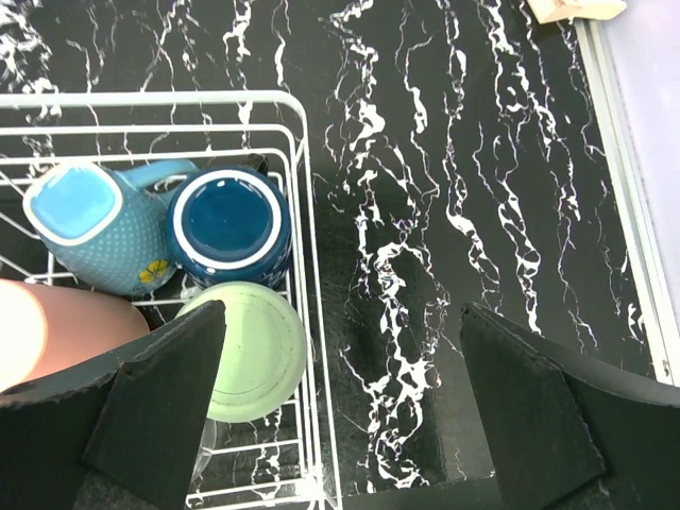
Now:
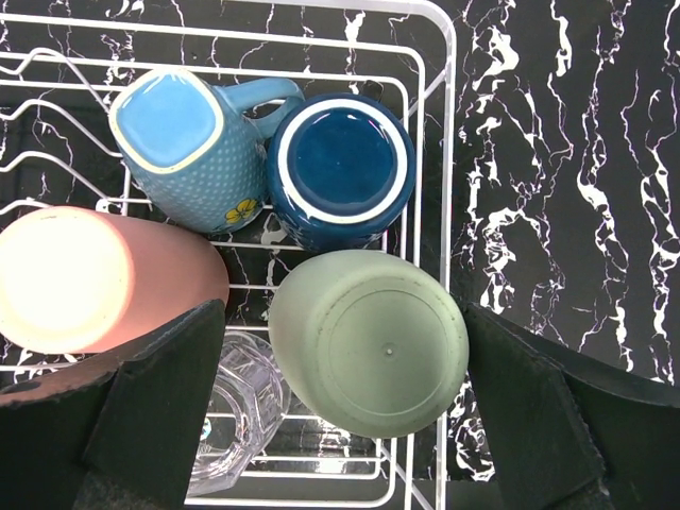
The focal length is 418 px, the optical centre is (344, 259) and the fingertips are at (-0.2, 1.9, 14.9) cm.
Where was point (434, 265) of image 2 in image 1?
[335, 298]
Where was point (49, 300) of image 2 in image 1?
out of view
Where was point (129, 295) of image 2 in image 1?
[44, 346]
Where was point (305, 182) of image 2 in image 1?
[198, 239]
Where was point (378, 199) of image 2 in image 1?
[260, 244]
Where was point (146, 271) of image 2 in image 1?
[60, 325]
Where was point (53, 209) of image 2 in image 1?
out of view
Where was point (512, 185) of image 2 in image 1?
[393, 223]
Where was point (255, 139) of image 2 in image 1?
[157, 210]
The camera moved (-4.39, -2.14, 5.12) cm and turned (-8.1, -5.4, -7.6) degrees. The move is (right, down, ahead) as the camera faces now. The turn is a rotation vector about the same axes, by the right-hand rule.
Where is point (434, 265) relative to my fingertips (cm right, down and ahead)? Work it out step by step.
Match in image 1: (335, 298)
Lens distortion: small
With the camera's turn undone = (335, 298) rotated by (8.1, 5.4, 7.6) degrees = (373, 240)
Shift in x = 373 − 434 = -61 px
Pixels from centre = 373 − 344 = 29 px
Depth = (focal length × move right − pixels from centre × move ahead) ÷ shift = (418 × (-4.39) − 29 × 5.12) ÷ (-61) = (-1835.02 − 148.48) ÷ (-61) = -1983.5 ÷ (-61) = 32.5 cm
Right of the camera = (x − centre x) × depth ÷ focal length = (434 − 344) × 32.5 ÷ 418 = 7.0 cm
Down from the camera = (y − centre y) × depth ÷ focal length = (265 − 259) × 32.5 ÷ 418 = 0.5 cm
Offset = (right, down, depth) − fingertips = (7.0, 0.5, 32.5) − (-0.2, 1.9, 14.9) = (7.2, -1.4, 17.6) cm
Would closing now pinch that exact spot? no
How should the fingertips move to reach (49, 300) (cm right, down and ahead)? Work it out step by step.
Match in image 1: out of view, so can't triangulate
Depth ≈ 16.6 cm
Right of the camera ≈ -11.9 cm
Down from the camera ≈ 1.6 cm
Offset = (right, down, depth) − fingertips = (-11.9, 1.6, 16.6) − (-0.2, 1.9, 14.9) = (-11.7, -0.3, 1.7) cm
Would closing now pinch that exact spot? no
